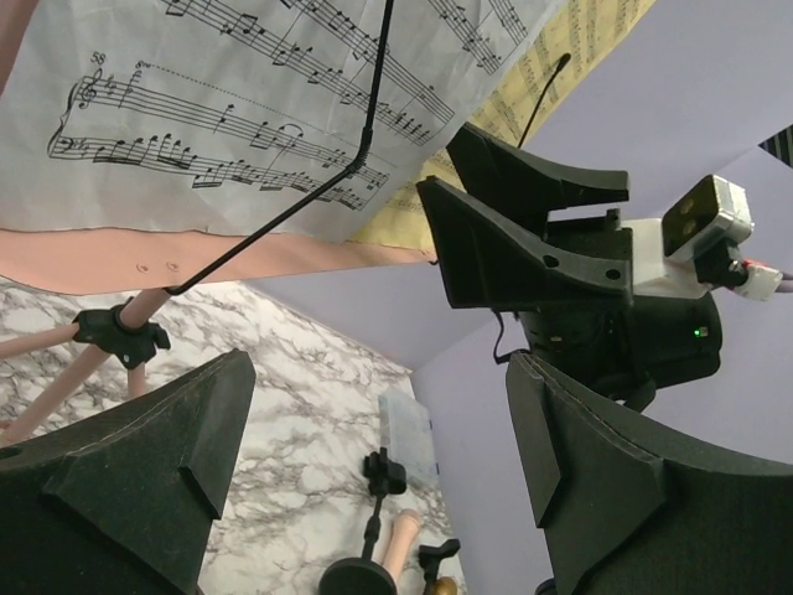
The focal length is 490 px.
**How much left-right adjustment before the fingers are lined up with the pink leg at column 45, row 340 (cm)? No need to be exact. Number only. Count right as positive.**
-27

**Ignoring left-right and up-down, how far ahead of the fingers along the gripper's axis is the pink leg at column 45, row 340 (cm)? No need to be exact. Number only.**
14

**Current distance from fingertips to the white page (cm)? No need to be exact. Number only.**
11

